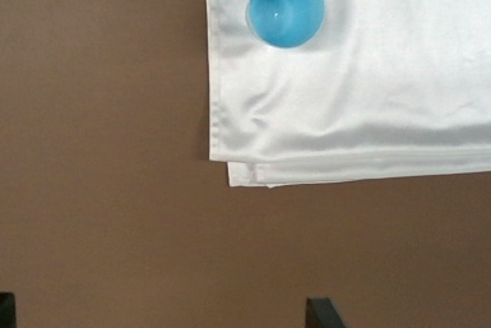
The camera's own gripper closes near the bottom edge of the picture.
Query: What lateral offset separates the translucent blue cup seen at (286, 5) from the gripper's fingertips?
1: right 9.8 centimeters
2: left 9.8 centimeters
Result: 1
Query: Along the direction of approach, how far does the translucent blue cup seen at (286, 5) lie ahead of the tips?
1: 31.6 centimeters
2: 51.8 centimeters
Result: 1
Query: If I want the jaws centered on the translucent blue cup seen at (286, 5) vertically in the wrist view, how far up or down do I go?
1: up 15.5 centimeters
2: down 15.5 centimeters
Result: 1
